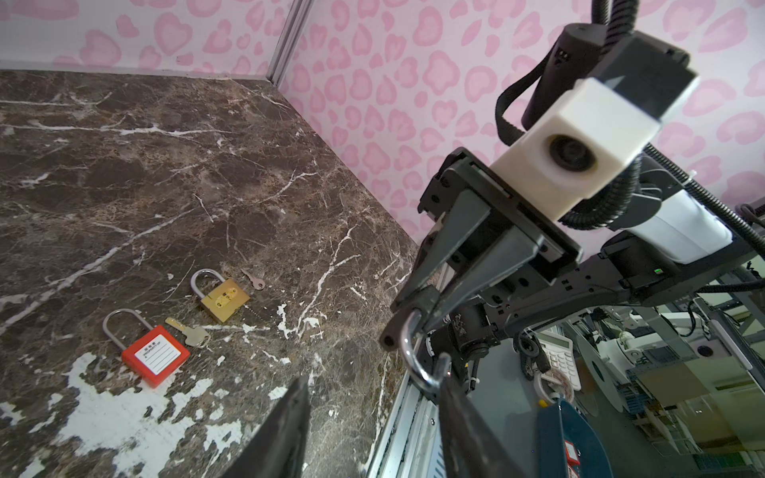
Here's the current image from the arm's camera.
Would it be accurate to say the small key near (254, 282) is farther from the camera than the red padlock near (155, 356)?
Yes.

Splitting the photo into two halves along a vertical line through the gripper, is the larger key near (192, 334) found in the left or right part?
Left.

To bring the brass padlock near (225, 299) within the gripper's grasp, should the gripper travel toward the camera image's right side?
No.

